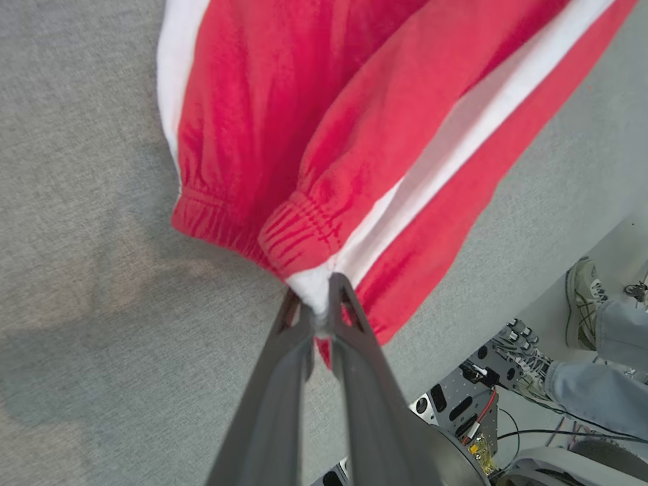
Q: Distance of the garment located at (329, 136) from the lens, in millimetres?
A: Its depth is about 136 mm.
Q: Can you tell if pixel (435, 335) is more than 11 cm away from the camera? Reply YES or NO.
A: YES.
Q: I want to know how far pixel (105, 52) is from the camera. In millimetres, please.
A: Somewhere near 135 mm.
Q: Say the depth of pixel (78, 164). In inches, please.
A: 5.2 in from the camera.
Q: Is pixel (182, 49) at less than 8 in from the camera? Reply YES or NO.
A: YES.
